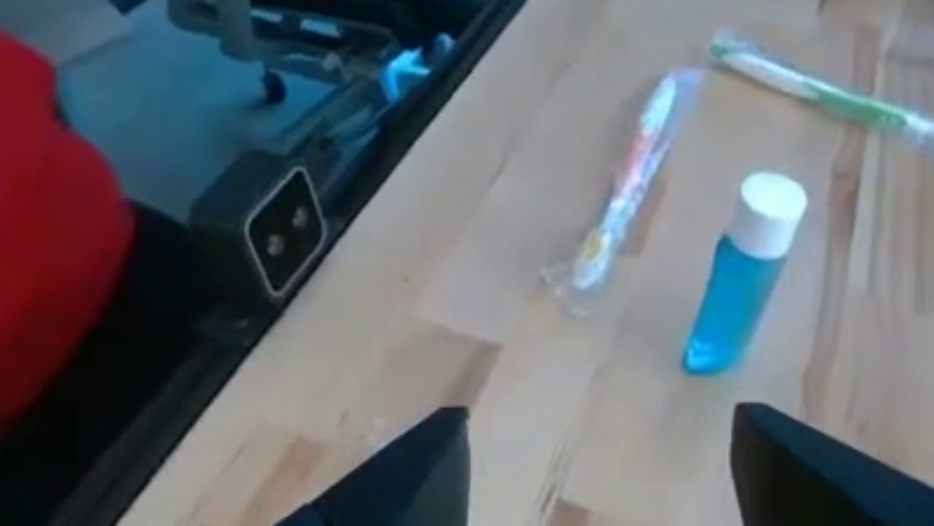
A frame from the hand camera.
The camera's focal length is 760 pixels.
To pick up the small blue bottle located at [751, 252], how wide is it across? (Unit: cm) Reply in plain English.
Somewhere near 2.3 cm.
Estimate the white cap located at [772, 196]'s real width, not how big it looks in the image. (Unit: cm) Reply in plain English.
Around 2.0 cm across.
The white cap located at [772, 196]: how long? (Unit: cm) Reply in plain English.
Somewhere around 2.9 cm.
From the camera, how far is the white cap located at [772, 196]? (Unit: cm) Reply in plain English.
That's 24.9 cm.
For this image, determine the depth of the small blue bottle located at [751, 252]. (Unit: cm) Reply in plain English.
The small blue bottle located at [751, 252] sits about 25.7 cm away.
